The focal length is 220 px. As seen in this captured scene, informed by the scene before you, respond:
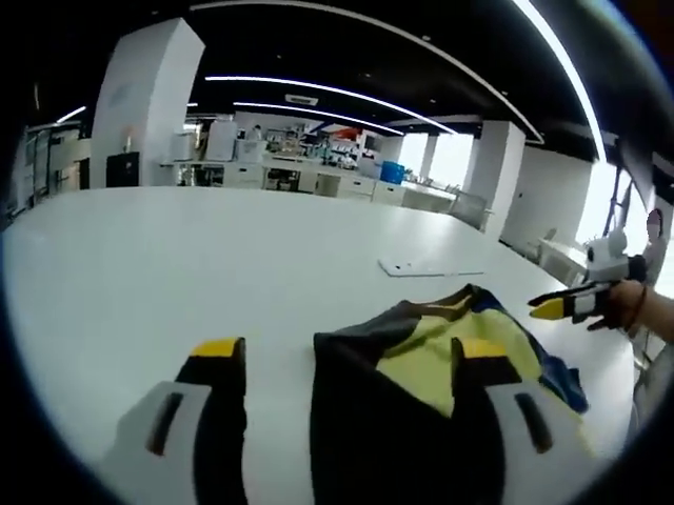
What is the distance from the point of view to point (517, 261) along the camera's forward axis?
2.146 ft

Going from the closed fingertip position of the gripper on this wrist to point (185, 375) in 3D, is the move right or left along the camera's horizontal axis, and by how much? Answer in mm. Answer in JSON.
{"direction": "left", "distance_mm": 63}

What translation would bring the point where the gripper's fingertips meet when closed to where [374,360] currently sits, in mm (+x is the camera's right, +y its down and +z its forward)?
(30, 61, 74)

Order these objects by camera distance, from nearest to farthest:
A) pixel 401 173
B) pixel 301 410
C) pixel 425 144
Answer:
pixel 301 410 < pixel 401 173 < pixel 425 144

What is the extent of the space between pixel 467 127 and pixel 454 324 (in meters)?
6.117

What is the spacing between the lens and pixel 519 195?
12.839 feet

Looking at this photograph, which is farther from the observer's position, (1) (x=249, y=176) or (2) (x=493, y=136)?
(2) (x=493, y=136)

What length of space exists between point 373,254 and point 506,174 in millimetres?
4440

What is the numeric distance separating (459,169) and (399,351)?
5.829 meters

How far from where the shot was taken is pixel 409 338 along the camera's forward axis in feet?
0.730

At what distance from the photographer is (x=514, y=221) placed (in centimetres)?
407.1

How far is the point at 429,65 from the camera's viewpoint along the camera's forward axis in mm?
2319

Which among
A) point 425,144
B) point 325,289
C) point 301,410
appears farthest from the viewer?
point 425,144

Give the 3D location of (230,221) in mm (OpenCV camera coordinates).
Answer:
(-272, -62, 470)

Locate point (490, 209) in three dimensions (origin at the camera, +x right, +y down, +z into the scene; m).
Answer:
(2.719, -0.714, 3.521)

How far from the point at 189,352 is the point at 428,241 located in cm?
61.2

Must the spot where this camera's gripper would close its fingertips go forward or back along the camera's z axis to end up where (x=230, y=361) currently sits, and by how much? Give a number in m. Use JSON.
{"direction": "back", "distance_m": 0.047}

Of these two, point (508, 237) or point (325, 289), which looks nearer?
point (325, 289)

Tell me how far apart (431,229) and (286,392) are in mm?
715

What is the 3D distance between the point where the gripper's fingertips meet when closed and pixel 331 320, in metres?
0.137

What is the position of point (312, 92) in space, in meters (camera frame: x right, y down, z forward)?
(-0.850, -3.917, 4.556)

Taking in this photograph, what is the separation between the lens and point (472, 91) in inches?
102.52

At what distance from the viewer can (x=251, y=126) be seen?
5329 millimetres

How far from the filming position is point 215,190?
719 millimetres

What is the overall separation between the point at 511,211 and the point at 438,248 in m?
5.175

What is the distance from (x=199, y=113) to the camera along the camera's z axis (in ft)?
14.718

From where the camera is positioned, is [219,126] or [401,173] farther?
[401,173]
